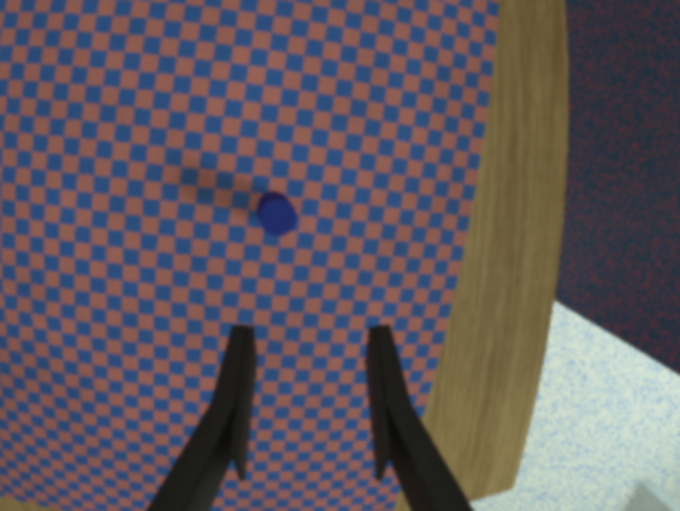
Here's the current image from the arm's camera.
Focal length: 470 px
sensor-to-cap at [275, 213] distance (inches) = 8.5
the spot at pixel [479, 91] camera depth (inches) = 9.7
the spot at pixel [297, 334] vs the spot at pixel [233, 139] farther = spot at pixel [297, 334]
